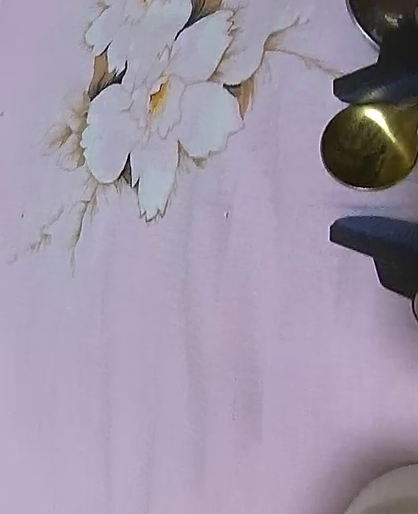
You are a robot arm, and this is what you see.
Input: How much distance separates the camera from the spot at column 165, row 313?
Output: 6.7 inches
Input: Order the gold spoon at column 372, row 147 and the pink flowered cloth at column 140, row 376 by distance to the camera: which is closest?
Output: the gold spoon
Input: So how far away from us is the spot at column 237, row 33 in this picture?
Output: 5.9 inches
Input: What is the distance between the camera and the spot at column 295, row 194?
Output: 5.3 inches
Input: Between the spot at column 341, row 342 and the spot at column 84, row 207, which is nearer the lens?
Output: the spot at column 341, row 342
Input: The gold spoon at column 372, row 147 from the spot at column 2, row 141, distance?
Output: 10.0 inches
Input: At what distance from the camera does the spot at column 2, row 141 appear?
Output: 10.6 inches
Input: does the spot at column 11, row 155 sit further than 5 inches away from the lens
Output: yes
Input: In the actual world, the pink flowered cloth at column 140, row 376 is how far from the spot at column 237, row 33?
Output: 5.8 inches
